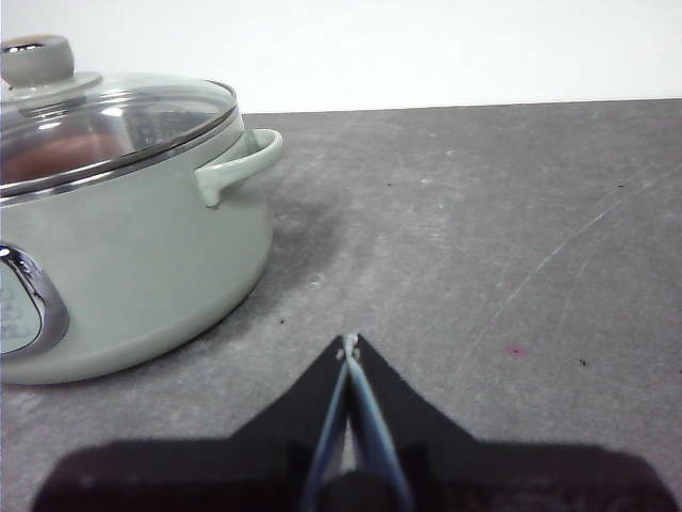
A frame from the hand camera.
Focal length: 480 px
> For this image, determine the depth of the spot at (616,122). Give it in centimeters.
60.7 cm.
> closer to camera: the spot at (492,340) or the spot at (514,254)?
I'd say the spot at (492,340).
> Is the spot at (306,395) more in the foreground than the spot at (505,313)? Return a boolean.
True
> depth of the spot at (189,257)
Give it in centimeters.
28.9 cm from the camera.
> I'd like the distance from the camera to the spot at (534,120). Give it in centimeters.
The depth is 64.9 cm.
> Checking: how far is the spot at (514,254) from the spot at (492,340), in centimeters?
Just about 10.5 cm.
